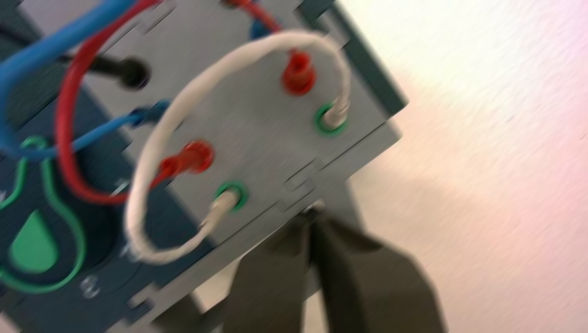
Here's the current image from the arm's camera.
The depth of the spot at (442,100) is twenty centimetres.
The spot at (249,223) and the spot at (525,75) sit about twenty-one centimetres from each other.
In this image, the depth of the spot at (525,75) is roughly twenty centimetres.
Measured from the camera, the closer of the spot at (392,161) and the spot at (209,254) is the spot at (209,254).
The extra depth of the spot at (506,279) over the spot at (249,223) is eight centimetres.
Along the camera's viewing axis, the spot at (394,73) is twenty centimetres out.
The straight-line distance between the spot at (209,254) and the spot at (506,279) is twenty-two centimetres.
